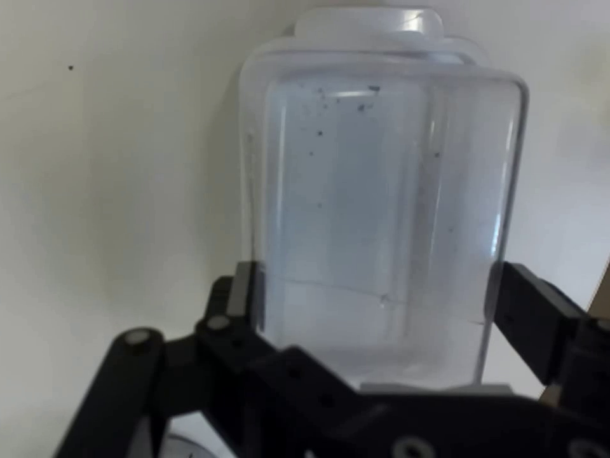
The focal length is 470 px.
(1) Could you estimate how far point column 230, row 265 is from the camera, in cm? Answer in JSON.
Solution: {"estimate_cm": 22.3}
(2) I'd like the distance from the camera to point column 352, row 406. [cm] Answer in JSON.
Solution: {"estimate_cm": 8.4}
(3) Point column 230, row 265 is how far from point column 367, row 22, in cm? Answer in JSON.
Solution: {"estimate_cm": 12.3}
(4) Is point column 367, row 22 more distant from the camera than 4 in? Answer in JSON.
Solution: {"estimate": true}
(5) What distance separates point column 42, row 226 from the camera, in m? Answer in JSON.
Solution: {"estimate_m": 0.212}
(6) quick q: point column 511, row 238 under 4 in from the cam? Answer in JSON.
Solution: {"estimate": false}
